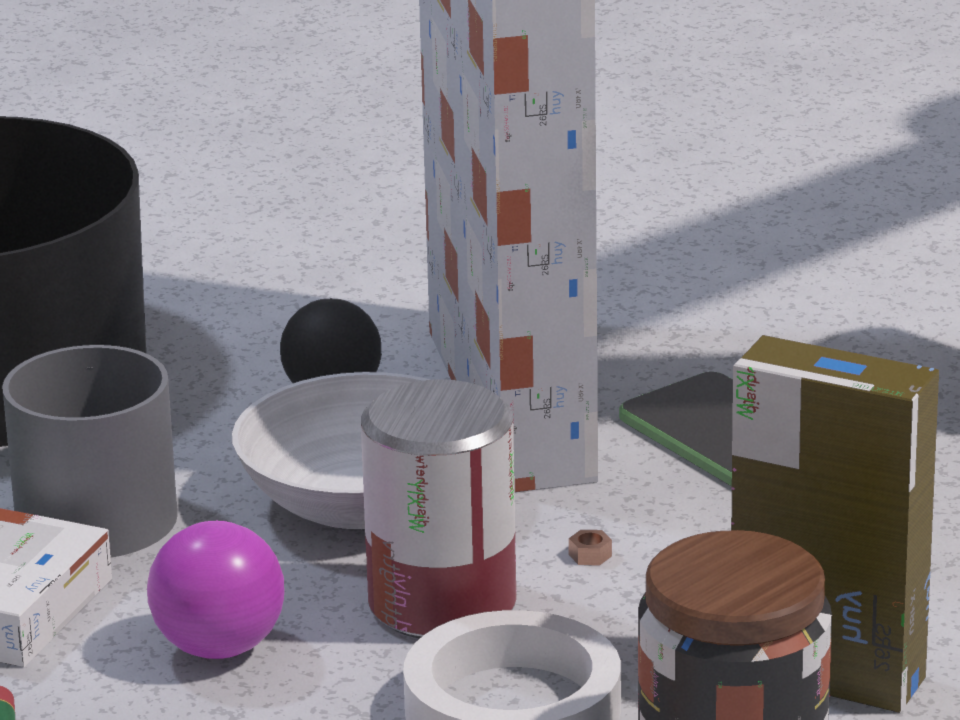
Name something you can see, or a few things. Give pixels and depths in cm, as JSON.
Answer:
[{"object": "jar", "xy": [734, 631], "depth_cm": 149.8}]

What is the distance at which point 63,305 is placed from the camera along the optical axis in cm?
186.8

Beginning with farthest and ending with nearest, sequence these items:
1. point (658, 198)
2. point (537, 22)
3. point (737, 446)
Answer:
point (658, 198), point (537, 22), point (737, 446)

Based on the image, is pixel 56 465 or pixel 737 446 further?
pixel 56 465

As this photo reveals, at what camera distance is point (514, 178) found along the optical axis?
5.733ft

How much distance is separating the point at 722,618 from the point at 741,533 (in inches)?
2.88

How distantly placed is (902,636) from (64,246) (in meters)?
0.521

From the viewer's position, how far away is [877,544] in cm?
159.5

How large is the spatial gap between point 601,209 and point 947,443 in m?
0.362

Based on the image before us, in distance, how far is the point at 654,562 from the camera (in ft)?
5.051

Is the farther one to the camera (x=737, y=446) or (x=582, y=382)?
(x=582, y=382)

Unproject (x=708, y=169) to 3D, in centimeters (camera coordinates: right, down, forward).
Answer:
(14.6, -12.1, 220.3)

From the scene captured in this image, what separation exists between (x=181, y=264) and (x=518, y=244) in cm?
38.4

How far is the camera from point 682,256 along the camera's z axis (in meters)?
2.087

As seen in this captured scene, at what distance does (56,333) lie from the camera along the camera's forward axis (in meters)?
1.872

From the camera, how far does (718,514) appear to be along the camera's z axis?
1803mm

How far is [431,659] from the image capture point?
1.636 metres

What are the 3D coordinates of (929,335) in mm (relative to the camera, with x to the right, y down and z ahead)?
(258, -14, 1985)
